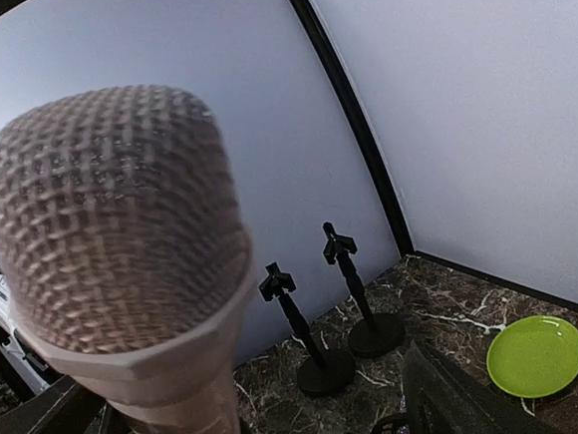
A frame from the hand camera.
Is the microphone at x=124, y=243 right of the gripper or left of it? Left for the microphone at x=124, y=243.
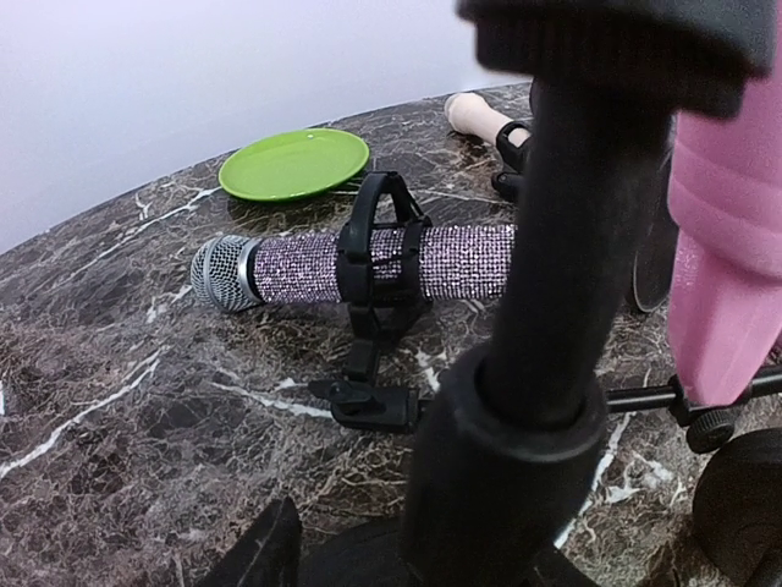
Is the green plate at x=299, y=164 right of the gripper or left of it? Left for the green plate at x=299, y=164.
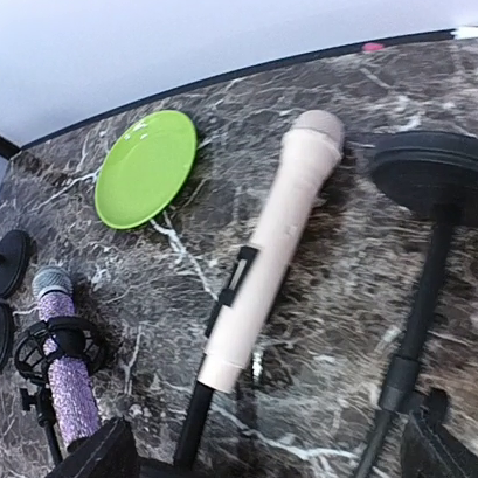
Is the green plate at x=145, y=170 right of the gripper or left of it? Left for the green plate at x=145, y=170.
